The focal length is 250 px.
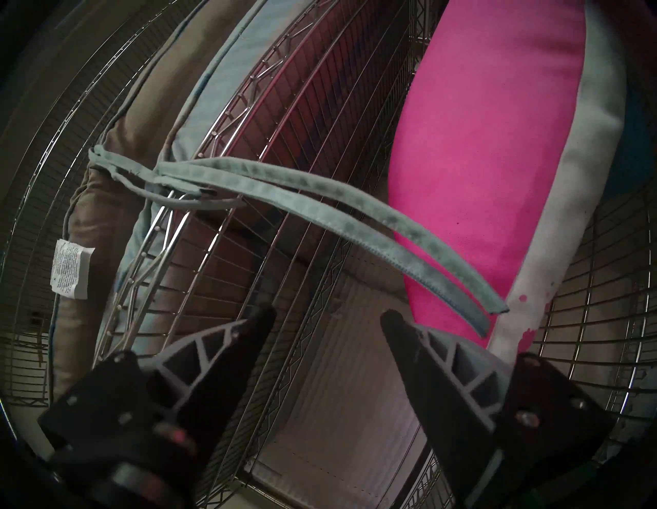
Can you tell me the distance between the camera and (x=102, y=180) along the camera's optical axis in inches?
9.49

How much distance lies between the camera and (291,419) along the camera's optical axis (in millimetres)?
668

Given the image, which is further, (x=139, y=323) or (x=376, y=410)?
(x=376, y=410)

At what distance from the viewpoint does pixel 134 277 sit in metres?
0.158

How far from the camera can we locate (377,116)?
1.693 feet

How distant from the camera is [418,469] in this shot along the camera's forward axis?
1.839 ft

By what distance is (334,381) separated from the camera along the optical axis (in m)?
0.667

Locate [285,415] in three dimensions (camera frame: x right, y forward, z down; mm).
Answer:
(-112, 632, 436)

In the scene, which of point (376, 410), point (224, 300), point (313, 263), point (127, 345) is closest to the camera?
point (127, 345)

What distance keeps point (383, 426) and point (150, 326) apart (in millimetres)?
657

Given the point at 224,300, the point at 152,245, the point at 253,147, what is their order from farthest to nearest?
the point at 224,300 > the point at 253,147 > the point at 152,245

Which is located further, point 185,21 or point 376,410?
point 376,410

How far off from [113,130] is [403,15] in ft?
1.855

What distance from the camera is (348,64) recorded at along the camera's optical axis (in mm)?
319

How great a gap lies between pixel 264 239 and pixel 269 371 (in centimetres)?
28.2

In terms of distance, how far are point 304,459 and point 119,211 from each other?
755 mm

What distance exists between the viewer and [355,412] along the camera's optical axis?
2.097 feet

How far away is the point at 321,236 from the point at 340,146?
0.522 feet

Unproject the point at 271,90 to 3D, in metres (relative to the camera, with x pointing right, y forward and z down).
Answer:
(-0.049, 0.206, -0.141)

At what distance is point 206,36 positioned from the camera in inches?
10.51

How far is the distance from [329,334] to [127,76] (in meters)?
0.740

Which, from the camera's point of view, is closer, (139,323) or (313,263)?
(139,323)

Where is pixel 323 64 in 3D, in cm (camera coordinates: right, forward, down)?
(-0.5, 26.3, -21.3)
